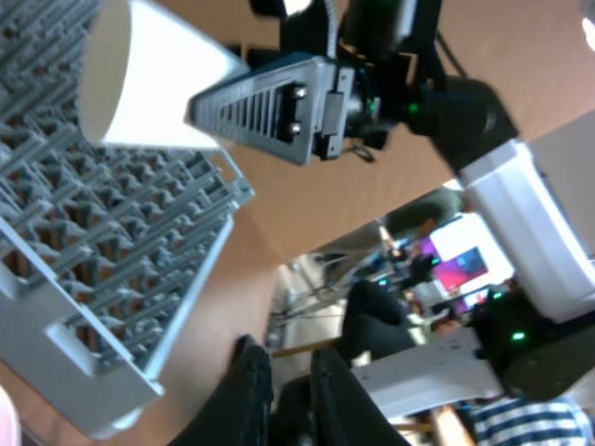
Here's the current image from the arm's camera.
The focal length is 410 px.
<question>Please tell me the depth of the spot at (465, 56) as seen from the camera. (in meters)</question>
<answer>0.794 meters</answer>
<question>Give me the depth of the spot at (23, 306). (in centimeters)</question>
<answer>32.6 centimeters</answer>
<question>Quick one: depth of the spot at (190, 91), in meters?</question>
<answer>0.212 meters</answer>
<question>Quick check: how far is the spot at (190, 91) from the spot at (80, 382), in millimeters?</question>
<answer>294 millimeters</answer>
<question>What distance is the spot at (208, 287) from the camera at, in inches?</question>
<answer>27.0 inches</answer>
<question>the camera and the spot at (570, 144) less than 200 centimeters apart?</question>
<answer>no</answer>
